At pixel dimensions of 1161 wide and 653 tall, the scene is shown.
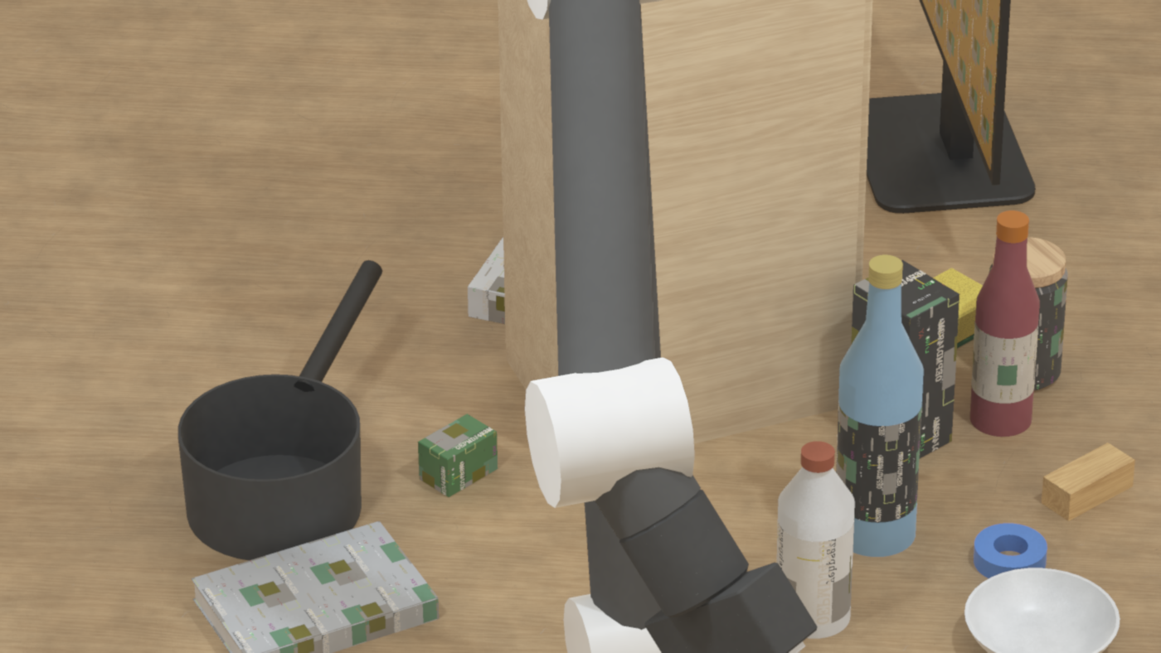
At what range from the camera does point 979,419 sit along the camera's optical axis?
3975 millimetres

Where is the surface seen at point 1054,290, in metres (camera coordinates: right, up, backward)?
(0.456, 0.035, -3.970)

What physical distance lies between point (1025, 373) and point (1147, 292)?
29.1 cm

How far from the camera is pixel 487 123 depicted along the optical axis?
4.455 meters

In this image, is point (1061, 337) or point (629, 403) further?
point (1061, 337)

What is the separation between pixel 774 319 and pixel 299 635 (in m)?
0.568

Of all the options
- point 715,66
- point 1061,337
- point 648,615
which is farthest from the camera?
point 1061,337

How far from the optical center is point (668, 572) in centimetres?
300.1

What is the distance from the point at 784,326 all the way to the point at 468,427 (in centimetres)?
31.5

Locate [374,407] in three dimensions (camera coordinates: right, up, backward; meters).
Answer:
(-0.201, -0.079, -4.023)

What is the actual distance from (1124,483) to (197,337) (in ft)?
3.067

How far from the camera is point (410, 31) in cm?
461.7

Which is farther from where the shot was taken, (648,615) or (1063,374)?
(1063,374)

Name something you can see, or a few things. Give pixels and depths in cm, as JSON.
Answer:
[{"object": "bottle", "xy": [881, 419], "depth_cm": 373.1}, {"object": "block", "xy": [1088, 481], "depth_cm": 386.0}]

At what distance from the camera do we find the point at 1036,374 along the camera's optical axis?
4018 mm

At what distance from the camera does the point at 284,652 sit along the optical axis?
368.5 centimetres

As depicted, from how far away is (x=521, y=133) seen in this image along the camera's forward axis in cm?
387.6

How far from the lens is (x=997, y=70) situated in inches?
159.26
